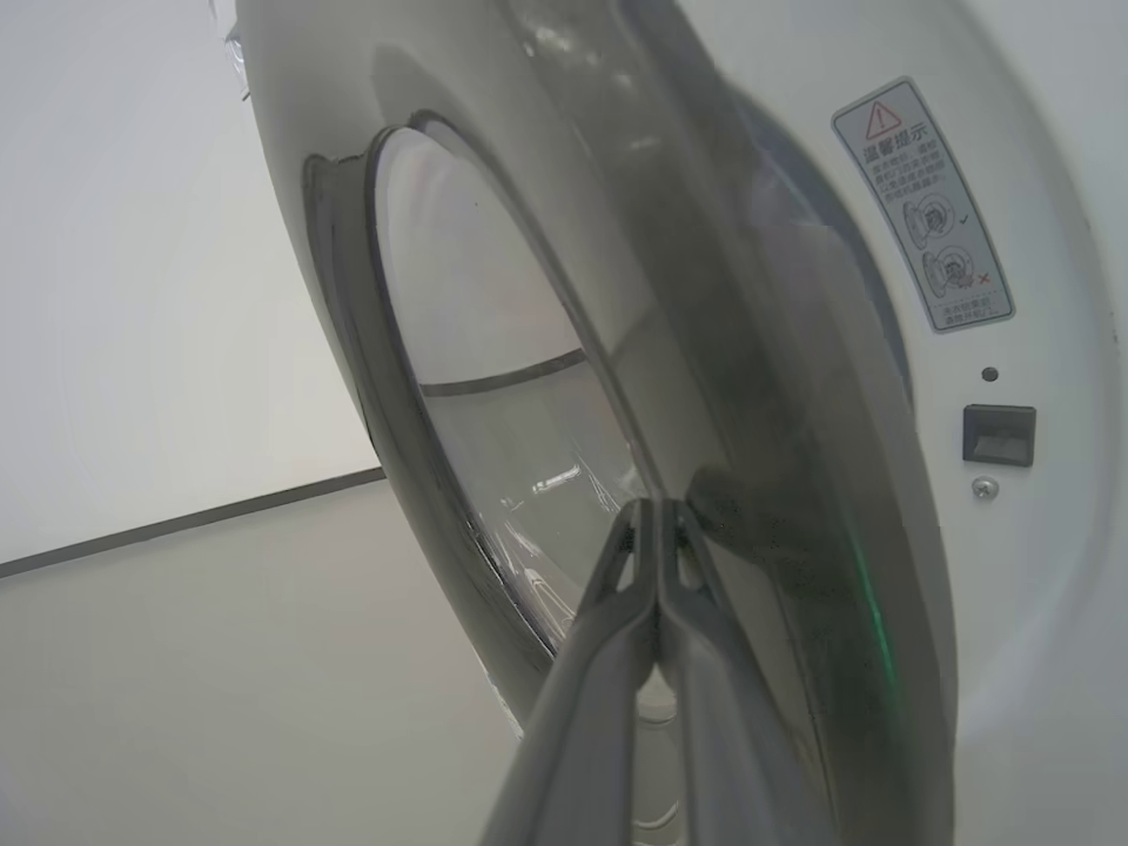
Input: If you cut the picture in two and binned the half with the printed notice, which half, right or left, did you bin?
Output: right
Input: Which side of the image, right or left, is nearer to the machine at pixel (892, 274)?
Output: right
